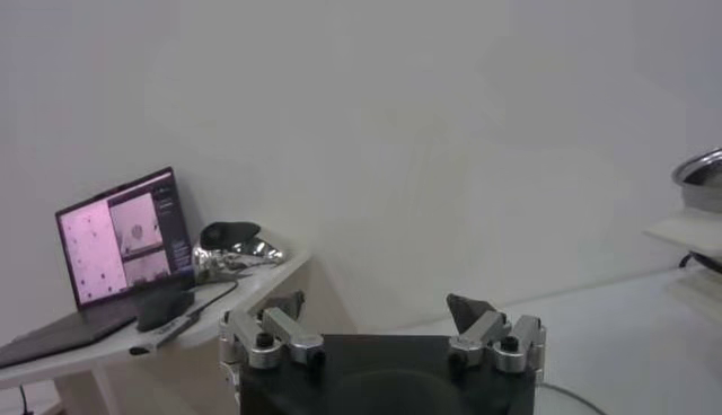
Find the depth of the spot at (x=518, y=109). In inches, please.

It's 25.0 inches away.

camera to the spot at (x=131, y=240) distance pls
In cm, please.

Maybe 83.7 centimeters.

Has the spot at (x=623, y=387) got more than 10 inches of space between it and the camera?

yep

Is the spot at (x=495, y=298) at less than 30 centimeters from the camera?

nope

